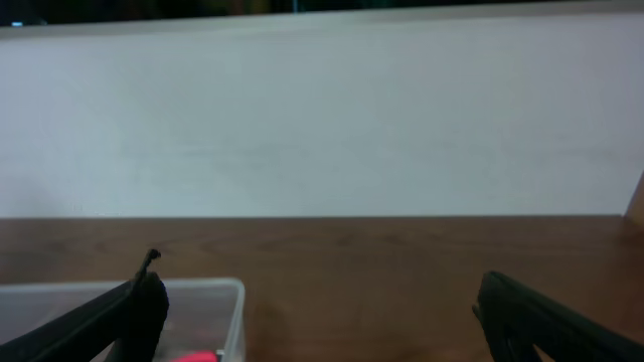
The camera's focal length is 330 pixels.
What is the distance between the camera and the point at x=232, y=130? (in centimeters)

59.2 cm.

How much distance separates the camera from the point at x=635, y=255? (in centimeters)

51.5 cm.

Please compare the point at x=59, y=233 and the point at x=54, y=281 and say which is nearer to the camera.

The point at x=54, y=281.

